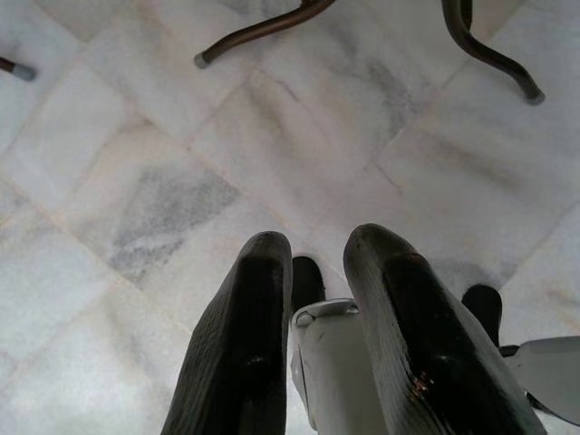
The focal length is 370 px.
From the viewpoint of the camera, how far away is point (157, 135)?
0.657 metres

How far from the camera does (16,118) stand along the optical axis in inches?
26.05

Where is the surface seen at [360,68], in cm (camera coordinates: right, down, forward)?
(12.1, -27.3, 66.7)

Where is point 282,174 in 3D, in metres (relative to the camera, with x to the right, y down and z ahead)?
(-0.019, -0.078, 0.652)

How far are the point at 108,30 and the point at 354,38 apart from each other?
45.2 cm

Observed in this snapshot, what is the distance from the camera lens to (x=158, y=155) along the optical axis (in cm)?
65.5

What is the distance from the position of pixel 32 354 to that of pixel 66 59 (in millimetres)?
527

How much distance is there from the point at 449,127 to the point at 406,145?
84 mm

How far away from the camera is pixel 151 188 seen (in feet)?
2.135

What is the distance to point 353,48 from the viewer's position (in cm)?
66.9

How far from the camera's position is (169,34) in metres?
0.671

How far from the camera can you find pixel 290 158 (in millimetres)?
654

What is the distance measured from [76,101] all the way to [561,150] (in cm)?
87.1

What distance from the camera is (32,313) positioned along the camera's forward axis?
63.8 centimetres

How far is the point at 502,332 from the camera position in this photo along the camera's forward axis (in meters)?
0.626

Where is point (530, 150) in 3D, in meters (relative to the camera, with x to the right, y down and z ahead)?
(0.421, -0.121, 0.651)

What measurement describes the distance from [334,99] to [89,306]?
1.851ft

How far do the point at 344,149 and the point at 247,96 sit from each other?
0.649 ft
